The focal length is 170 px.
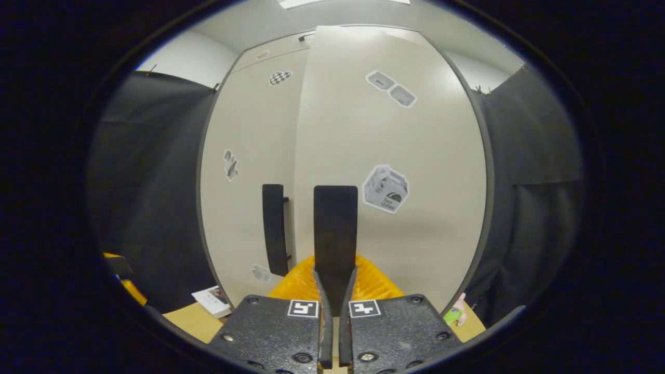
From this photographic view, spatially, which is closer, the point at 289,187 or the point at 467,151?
the point at 467,151

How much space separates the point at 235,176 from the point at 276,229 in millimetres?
130

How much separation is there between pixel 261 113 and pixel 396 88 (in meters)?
0.20

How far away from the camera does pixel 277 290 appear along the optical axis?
0.08 m

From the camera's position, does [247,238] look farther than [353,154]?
Yes

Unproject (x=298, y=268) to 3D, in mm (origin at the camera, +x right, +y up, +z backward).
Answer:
(-27, -67, -112)

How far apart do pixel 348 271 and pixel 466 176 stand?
0.526 feet

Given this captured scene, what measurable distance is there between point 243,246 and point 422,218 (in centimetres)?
27.1

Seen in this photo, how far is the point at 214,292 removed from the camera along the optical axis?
1.412ft

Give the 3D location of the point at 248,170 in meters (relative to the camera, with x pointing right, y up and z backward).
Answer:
(-0.131, 0.035, -0.230)

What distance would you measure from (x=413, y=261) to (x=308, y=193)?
0.476 feet

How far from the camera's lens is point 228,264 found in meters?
0.26

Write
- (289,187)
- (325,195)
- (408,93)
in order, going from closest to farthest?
1. (325,195)
2. (408,93)
3. (289,187)

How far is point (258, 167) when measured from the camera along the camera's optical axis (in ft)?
0.73

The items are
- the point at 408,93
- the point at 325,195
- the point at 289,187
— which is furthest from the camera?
the point at 289,187

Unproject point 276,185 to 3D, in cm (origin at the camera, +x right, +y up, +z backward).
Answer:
(-6.6, 0.7, -18.4)

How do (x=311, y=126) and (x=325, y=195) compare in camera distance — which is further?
(x=311, y=126)

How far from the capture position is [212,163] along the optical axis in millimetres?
246

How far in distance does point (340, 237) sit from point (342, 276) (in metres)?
0.04

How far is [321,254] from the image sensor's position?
0.12m

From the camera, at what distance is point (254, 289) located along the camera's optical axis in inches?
9.85

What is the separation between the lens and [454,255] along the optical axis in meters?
0.14

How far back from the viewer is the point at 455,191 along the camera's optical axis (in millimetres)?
140
